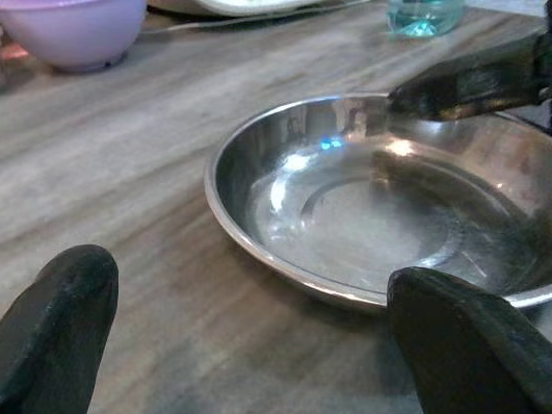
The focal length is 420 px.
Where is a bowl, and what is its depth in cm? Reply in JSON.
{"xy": [75, 35], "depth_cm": 34.7}
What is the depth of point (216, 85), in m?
0.317
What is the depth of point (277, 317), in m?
0.150
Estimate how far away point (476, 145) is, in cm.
20.1
